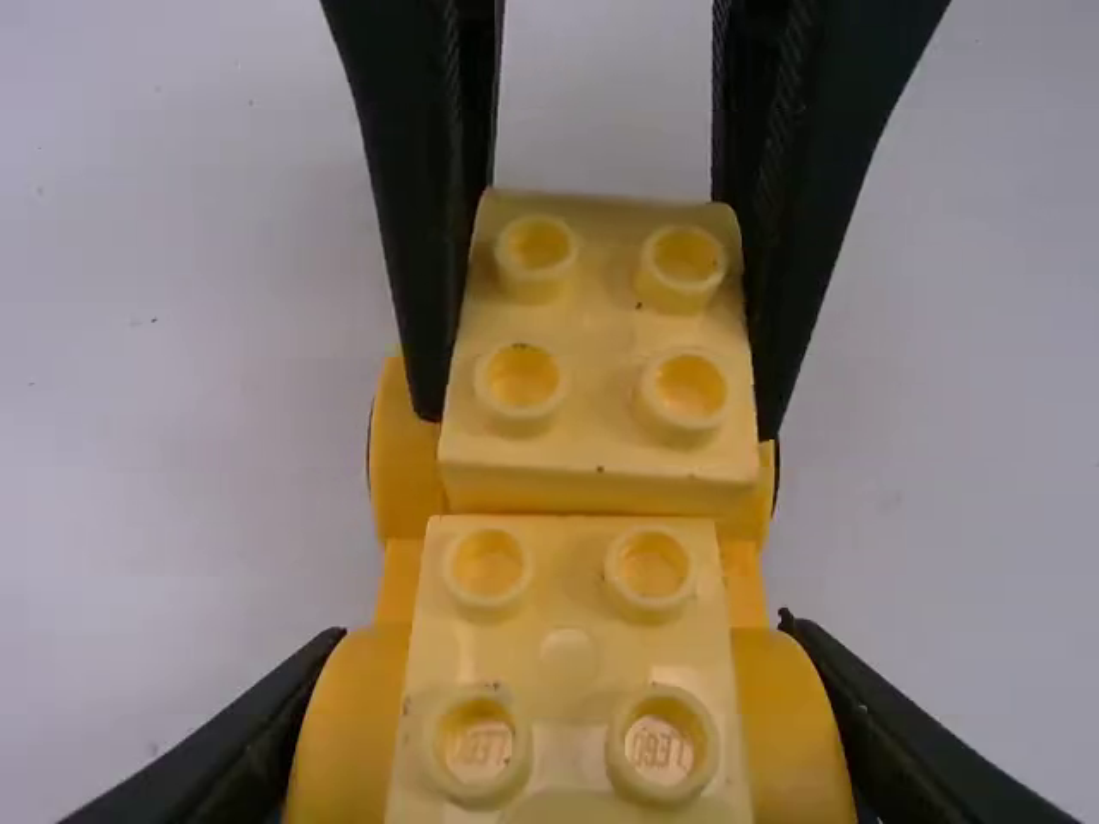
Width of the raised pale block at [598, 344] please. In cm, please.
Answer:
3.2
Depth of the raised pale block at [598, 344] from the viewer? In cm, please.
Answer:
7.2
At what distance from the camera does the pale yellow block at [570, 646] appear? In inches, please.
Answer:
2.4
